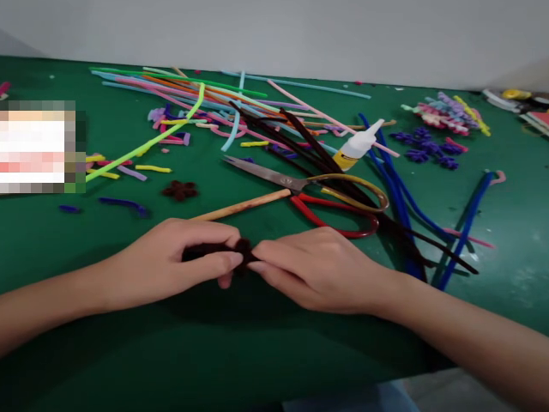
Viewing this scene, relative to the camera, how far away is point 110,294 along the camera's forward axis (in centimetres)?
16.4

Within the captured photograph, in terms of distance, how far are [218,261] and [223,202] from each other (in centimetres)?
12.6

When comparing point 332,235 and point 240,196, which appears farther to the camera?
point 240,196

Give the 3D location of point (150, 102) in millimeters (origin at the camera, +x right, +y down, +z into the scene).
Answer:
(-183, -203, 356)

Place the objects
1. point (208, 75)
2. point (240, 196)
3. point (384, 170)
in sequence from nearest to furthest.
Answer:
point (240, 196) → point (384, 170) → point (208, 75)

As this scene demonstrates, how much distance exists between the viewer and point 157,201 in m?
0.27

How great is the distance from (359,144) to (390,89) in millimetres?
378

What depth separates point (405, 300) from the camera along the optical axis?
22.0 centimetres

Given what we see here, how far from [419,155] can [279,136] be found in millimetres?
220

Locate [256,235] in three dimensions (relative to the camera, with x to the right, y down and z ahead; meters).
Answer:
(-0.019, 0.039, 0.273)

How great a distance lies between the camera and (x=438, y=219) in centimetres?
34.7

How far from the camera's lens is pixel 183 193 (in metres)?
0.28

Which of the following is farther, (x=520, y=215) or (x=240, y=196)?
(x=520, y=215)

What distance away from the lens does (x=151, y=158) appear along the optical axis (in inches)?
11.79

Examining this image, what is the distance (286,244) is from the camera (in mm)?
200

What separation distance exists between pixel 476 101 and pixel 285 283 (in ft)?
2.36

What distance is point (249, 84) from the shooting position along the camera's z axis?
1.478 ft

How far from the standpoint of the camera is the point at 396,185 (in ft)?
1.19

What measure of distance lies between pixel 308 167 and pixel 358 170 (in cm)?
8.2

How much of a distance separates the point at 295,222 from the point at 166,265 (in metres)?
0.16

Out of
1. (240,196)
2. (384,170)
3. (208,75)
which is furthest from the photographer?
(208,75)

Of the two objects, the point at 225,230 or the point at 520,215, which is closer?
the point at 225,230

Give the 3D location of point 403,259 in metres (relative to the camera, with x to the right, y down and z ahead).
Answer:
(0.130, 0.070, 0.298)
